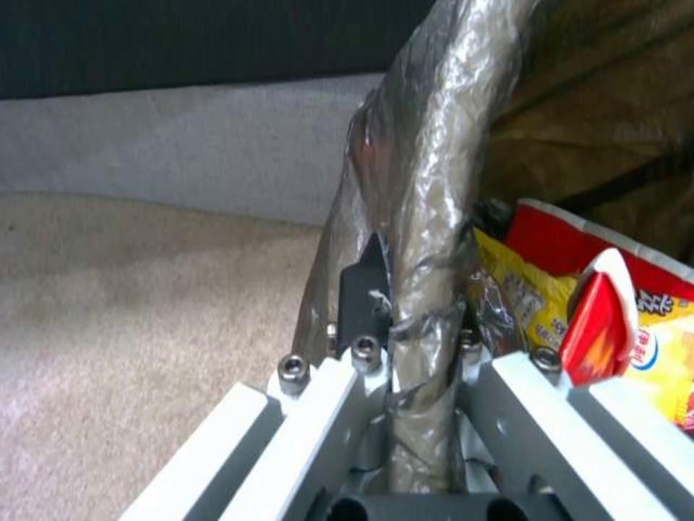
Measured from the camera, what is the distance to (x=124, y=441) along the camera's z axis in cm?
36.6

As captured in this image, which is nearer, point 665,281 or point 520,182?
point 665,281

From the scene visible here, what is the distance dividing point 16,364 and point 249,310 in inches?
10.58

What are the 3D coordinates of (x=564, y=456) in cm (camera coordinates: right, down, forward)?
(4.2, 2.7, 6.6)

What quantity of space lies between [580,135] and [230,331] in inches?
15.01

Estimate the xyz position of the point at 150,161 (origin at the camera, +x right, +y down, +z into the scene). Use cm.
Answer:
(-26.0, -10.3, 45.7)

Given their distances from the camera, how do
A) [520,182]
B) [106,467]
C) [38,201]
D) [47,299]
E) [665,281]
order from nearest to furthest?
[665,281]
[520,182]
[106,467]
[47,299]
[38,201]

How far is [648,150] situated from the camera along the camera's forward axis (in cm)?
24.4

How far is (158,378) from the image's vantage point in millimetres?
398

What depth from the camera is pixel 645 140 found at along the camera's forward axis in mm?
240

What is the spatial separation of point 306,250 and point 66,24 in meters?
0.302

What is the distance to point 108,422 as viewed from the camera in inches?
14.71

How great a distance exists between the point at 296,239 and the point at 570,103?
0.349 m

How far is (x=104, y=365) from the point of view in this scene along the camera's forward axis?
40.3 cm

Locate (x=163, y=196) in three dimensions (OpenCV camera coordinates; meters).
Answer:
(-0.263, -0.074, 0.497)

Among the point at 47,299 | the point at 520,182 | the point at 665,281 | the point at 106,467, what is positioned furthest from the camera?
the point at 47,299

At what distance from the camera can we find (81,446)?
362mm

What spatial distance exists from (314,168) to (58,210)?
0.392 metres

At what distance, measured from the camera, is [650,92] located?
0.216m

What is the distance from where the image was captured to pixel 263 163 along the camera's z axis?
0.437m

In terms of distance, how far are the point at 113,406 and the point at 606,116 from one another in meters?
0.499

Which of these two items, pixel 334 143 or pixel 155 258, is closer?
pixel 334 143

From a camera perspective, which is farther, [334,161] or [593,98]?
[334,161]
